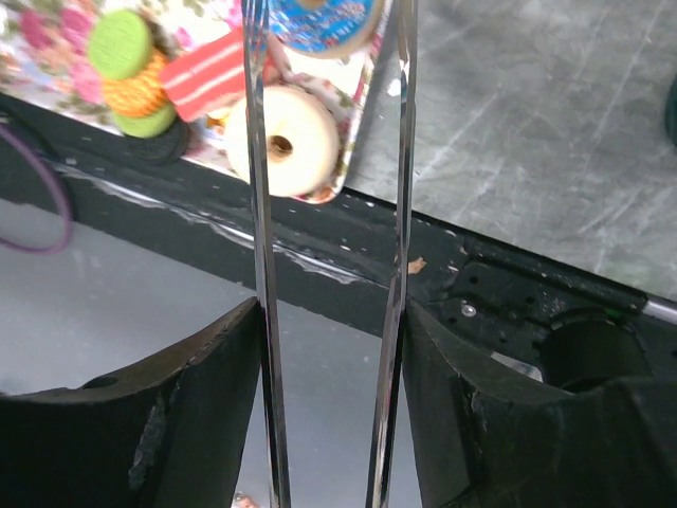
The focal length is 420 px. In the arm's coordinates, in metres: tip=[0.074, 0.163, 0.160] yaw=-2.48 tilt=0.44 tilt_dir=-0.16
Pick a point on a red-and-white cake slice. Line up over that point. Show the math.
Red-and-white cake slice: pixel (203, 82)
Spot straight below the gripper: (411, 164)
Gap right in the picture ≈ -0.122 m
Gap up in the picture ≈ 0.051 m
Picture right, in the arm's axes = (cos(yaw), sin(yaw)) = (cos(-2.48), sin(-2.48)) = (-0.789, -0.614)
Picture up, in the arm's axes = (-sin(yaw), cos(yaw)) = (0.614, -0.789)
Move = gap right × picture right + gap up × picture up = -0.122 × (-0.789, -0.614) + 0.051 × (0.614, -0.789) = (0.128, 0.035) m
New position = tip + move = (0.074, 0.163) + (0.128, 0.035) = (0.202, 0.198) m
Length of the move = √(0.128² + 0.035²) = 0.133 m
Lined up before moving (within 0.02 m)? 0.133 ≥ 0.02, so no
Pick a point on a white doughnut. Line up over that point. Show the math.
White doughnut: pixel (302, 132)
Spot straight below the gripper: (411, 164)
Gap right in the picture ≈ -0.060 m
Gap up in the picture ≈ 0.025 m
Picture right, in the arm's axes = (cos(yaw), sin(yaw)) = (cos(-2.48), sin(-2.48)) = (-0.789, -0.614)
Picture up, in the arm's axes = (-sin(yaw), cos(yaw)) = (0.614, -0.789)
Move = gap right × picture right + gap up × picture up = -0.060 × (-0.789, -0.614) + 0.025 × (0.614, -0.789) = (0.063, 0.017) m
New position = tip + move = (0.074, 0.163) + (0.063, 0.017) = (0.137, 0.180) m
Length of the move = √(0.063² + 0.017²) = 0.065 m
Lined up before moving (within 0.02 m)? 0.065 ≥ 0.02, so no
